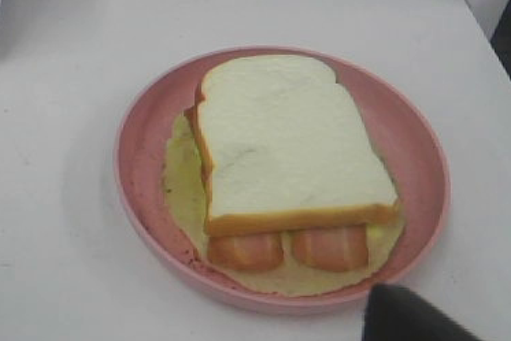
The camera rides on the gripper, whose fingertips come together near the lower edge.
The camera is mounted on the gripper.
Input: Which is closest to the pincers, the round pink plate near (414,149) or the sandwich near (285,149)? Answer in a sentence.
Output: Given the round pink plate near (414,149) and the sandwich near (285,149), the closer one to the gripper is the sandwich.
